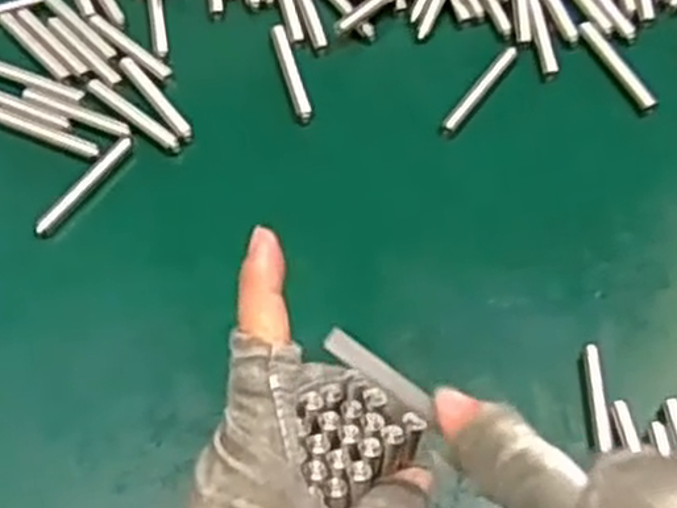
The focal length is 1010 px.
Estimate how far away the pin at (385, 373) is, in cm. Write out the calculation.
Edges: (326, 335), (433, 413)
True size ≈ 4.1 cm
Size in the image = √((433 - 326)² + (413 - 335)²) = 132 px
Depth = focal length × true size / size in the image = 1010 × 4.1 / 132 = 31.4 cm
